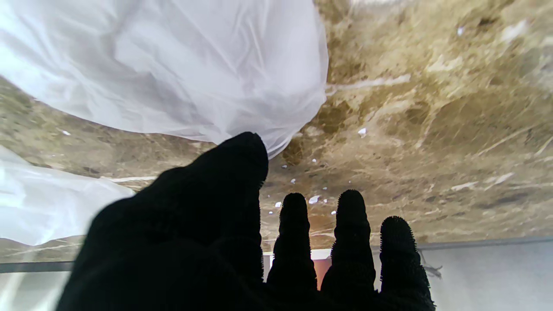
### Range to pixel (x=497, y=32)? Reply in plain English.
Its depth is about 100mm.

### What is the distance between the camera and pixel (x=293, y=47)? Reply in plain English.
Maybe 102mm.

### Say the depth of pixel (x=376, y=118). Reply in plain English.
Looks like 139mm.

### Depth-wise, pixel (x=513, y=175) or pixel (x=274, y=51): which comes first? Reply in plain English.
Should be pixel (x=274, y=51).

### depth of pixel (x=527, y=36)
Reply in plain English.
It's roughly 102mm from the lens.

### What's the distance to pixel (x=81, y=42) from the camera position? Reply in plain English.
Looks like 97mm.

